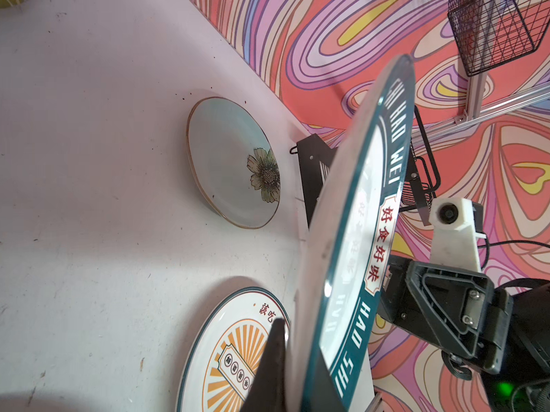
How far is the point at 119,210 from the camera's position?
0.230 metres

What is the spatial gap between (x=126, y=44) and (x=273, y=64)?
1.130 feet

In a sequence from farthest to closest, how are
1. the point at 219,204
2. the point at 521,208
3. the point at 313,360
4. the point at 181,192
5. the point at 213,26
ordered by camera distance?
the point at 521,208, the point at 213,26, the point at 219,204, the point at 181,192, the point at 313,360

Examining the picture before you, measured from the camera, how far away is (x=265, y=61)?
21.10 inches

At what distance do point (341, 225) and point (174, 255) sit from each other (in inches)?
9.39

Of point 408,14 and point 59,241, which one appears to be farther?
point 408,14

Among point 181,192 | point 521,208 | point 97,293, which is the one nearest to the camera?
point 97,293

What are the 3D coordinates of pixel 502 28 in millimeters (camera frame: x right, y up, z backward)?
(459, 335, -429)

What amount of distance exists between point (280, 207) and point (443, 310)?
1.047ft

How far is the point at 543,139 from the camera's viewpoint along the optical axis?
599 mm

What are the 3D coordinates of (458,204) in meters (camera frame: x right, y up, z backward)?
(0.187, 0.001, -0.223)

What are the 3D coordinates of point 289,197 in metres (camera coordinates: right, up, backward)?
(0.035, 0.017, -0.508)

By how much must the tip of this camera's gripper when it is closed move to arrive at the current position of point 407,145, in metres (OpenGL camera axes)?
(0.090, 0.090, -0.064)

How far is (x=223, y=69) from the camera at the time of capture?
16.60 inches

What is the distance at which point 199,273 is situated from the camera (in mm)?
283

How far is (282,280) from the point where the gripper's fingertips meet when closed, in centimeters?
32.7

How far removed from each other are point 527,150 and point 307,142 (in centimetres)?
65.5

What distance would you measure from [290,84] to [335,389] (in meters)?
0.633

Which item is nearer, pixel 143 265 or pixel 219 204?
pixel 143 265

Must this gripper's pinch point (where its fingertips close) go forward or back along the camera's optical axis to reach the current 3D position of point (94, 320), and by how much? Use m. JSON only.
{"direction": "forward", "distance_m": 0.101}

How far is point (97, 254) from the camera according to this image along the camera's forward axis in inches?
8.20

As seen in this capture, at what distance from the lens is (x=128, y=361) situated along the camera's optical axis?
0.208 m

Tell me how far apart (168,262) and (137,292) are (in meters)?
0.039

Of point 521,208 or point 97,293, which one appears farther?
point 521,208

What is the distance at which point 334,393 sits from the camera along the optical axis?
60mm

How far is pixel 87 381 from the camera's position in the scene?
18.5 cm

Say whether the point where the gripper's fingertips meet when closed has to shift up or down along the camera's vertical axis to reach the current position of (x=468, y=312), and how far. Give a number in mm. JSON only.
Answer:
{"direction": "down", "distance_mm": 34}
